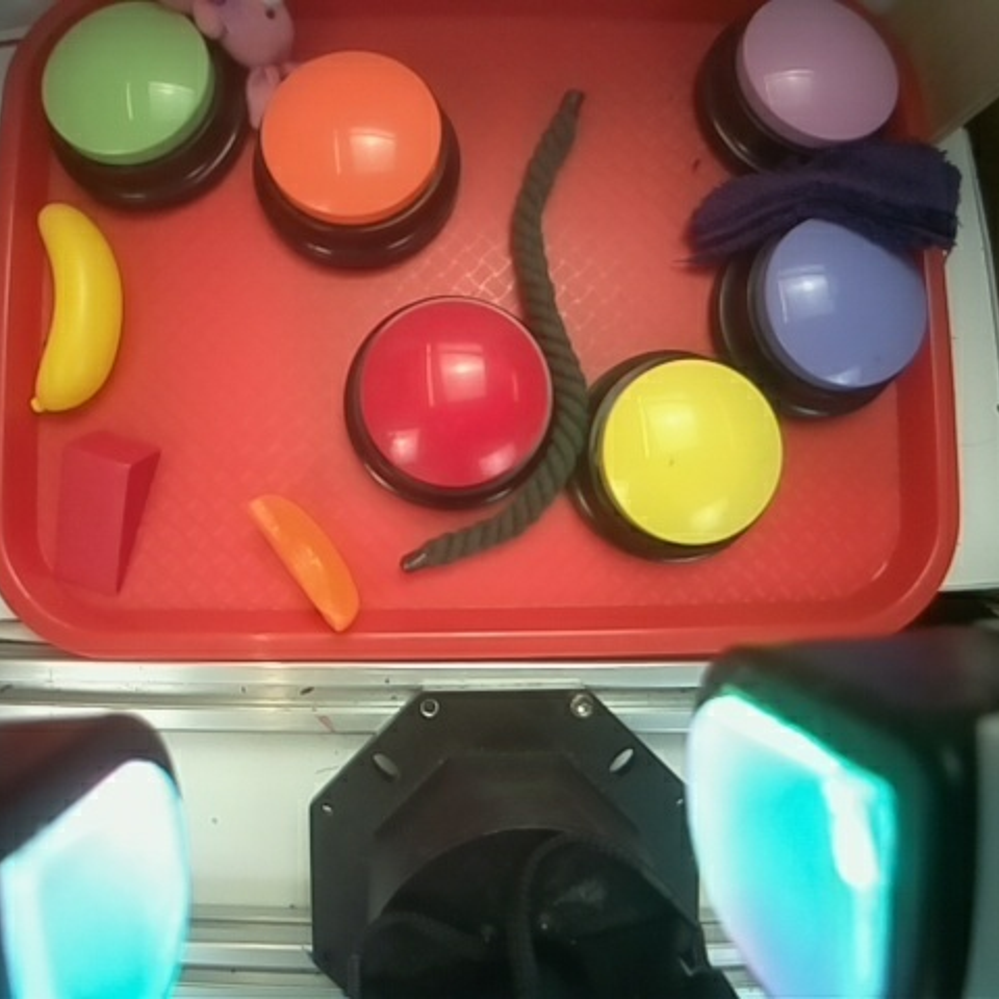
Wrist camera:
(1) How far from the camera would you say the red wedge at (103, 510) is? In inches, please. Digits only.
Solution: 10.7
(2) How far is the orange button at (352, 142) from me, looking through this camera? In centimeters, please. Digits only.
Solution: 25.8
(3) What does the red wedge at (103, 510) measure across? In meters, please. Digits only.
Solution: 0.034
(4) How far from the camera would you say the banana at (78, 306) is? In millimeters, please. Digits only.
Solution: 271
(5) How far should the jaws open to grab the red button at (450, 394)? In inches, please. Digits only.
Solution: 3.1
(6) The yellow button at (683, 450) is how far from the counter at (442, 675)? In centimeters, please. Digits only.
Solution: 13.1
